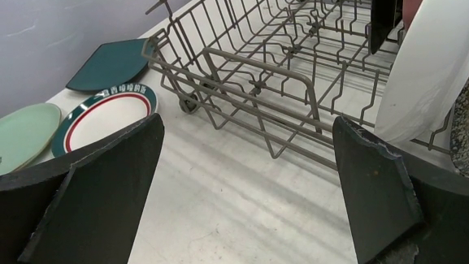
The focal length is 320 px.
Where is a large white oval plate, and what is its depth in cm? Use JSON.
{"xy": [119, 106], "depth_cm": 62.8}
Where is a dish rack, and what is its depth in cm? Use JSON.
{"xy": [266, 53], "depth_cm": 61.7}
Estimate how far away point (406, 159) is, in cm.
9.5
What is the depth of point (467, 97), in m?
0.400
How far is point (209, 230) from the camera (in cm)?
40.4
